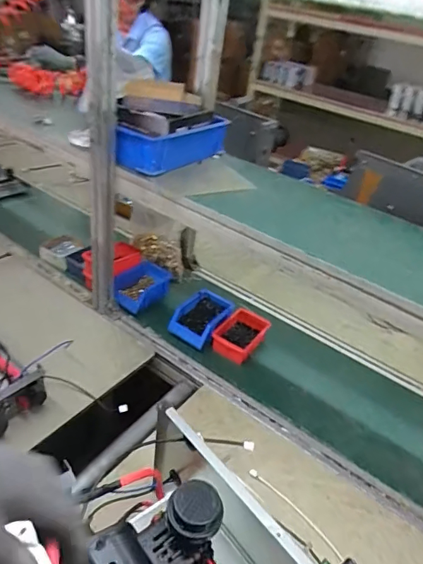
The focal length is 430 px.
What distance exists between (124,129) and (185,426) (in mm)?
628

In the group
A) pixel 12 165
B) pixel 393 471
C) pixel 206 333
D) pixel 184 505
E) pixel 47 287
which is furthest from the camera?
pixel 12 165

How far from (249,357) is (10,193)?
3.659ft

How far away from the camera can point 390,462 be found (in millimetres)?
887

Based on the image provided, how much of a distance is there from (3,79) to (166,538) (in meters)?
1.22

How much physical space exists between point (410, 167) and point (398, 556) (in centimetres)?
94.5

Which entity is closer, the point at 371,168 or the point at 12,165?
the point at 371,168

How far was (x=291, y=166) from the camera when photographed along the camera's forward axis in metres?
1.95

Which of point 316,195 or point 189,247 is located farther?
point 189,247

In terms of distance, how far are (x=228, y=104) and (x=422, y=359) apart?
1073 millimetres

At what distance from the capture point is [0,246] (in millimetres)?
1327

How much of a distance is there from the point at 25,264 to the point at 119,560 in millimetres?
985

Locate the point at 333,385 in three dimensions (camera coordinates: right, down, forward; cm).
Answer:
(30.0, 25.7, 106.4)

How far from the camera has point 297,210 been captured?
905 millimetres

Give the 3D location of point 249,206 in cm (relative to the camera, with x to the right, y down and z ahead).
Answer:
(8.5, -16.8, 95.7)

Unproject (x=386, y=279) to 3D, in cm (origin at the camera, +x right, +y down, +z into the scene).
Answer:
(30.4, -0.5, 74.7)

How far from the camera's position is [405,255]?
78.1cm

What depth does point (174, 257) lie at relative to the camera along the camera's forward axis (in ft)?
4.29

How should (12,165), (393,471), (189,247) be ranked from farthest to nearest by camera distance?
1. (12,165)
2. (189,247)
3. (393,471)

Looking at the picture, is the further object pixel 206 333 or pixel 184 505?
pixel 206 333

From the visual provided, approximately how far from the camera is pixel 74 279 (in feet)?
4.08

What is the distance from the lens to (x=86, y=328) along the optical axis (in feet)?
3.54

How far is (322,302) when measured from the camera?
1322mm
